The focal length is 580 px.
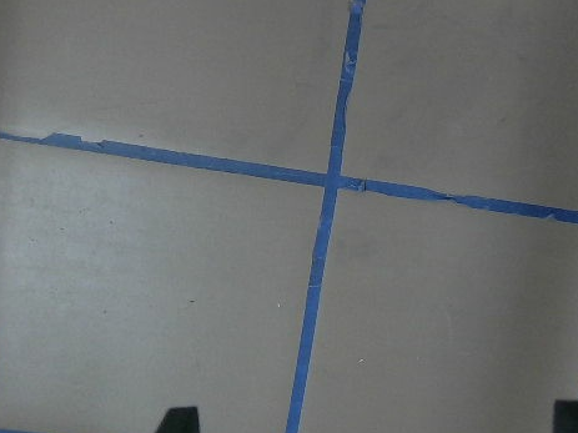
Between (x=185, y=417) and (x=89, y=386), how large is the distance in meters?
0.371

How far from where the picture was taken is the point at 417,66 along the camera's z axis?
0.431 m

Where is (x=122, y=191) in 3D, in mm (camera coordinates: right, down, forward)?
(-125, -19, 449)

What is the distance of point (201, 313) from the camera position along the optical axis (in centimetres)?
46.4

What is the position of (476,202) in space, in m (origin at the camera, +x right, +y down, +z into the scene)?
(0.147, -0.011, 0.446)

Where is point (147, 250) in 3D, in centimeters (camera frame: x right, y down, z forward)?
(-10.8, 2.6, 45.6)

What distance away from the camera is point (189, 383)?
0.473m

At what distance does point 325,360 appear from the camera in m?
0.469

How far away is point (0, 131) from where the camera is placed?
442 millimetres

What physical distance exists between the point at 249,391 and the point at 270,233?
0.427 ft

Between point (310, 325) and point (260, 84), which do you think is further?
point (310, 325)

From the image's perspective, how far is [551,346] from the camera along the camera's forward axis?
464 millimetres

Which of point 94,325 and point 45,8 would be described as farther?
point 94,325

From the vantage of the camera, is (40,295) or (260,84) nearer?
(260,84)

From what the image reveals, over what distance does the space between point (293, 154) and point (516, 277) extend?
203 mm

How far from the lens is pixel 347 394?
0.473 metres

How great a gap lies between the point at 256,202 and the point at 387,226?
104mm

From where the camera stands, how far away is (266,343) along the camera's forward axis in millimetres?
467

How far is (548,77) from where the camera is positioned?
1.412 ft

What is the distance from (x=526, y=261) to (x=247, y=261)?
221 millimetres

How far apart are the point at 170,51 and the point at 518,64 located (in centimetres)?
26.1
